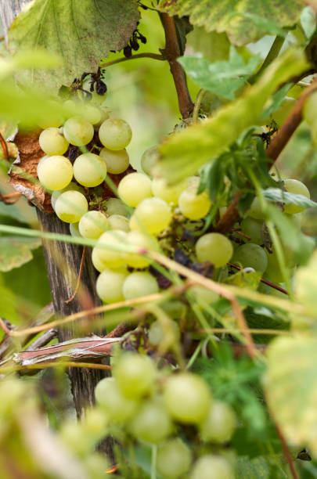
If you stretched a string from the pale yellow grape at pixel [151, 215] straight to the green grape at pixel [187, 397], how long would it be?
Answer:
About 8.9 centimetres, straight-line.
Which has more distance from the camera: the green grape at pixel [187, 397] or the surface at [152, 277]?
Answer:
The surface at [152, 277].
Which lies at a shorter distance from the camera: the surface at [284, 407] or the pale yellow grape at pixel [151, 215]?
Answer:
Should be the surface at [284, 407].
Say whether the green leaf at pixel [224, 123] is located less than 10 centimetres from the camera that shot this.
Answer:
No
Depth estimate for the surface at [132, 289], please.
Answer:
That's 27.0 centimetres.
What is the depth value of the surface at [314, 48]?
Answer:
It's 30.8 centimetres away.
